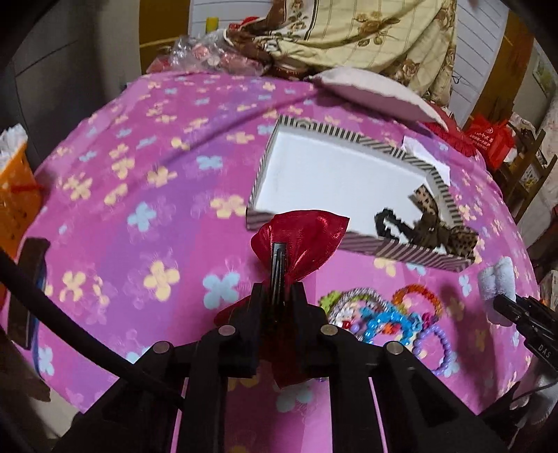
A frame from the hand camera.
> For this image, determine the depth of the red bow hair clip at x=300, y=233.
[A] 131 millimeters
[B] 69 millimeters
A
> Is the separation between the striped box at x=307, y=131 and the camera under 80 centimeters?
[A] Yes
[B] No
A
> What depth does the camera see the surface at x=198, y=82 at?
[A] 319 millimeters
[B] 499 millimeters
B
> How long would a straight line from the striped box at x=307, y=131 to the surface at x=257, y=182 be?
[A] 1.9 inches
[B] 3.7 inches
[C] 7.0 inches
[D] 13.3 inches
C
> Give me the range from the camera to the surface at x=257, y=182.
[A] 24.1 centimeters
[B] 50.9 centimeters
A
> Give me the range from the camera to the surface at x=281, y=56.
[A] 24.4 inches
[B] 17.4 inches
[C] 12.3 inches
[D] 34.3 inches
A
